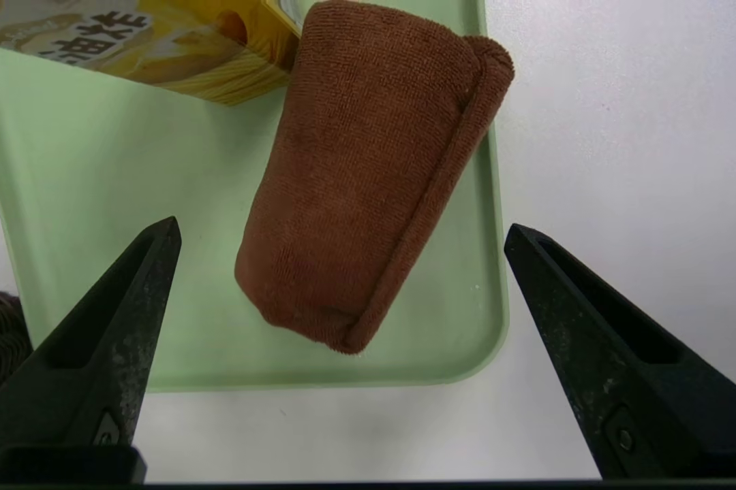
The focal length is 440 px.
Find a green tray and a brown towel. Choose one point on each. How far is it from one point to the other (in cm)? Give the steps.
Green tray: pixel (115, 154), depth ≈ 24.5 cm
Brown towel: pixel (400, 84), depth ≈ 14.8 cm
Gap across the image ≈ 14.0 cm
Depth gap = 24.5 - 14.8 = 9.7 cm
Total distance = √(gap across the image² + depth gap²) = √(14.0² + 9.7²) = 17.0 cm
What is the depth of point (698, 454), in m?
0.06
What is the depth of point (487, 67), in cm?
14.8
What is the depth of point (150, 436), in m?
0.28
